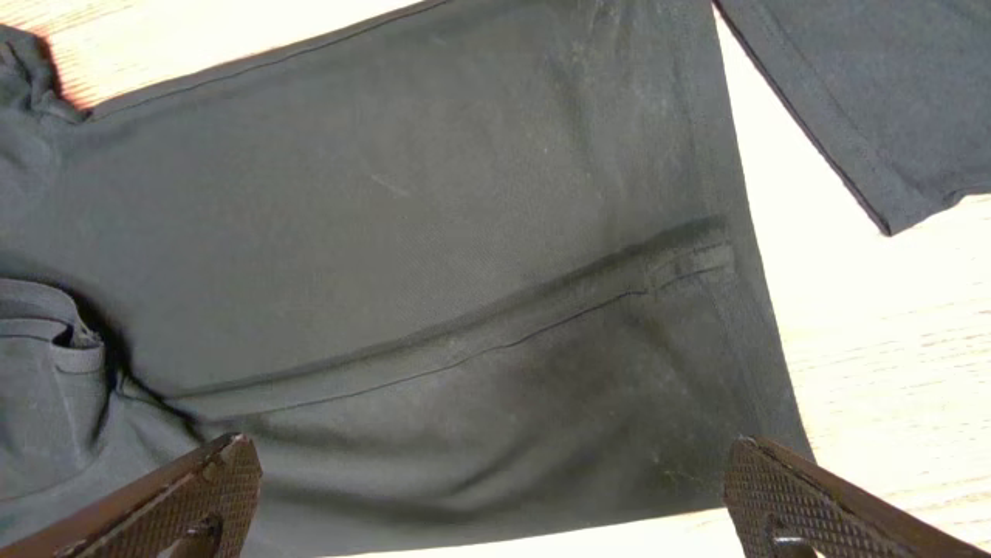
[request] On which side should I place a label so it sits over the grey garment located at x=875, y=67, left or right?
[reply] Right
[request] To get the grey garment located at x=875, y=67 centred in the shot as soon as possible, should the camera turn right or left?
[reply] Right
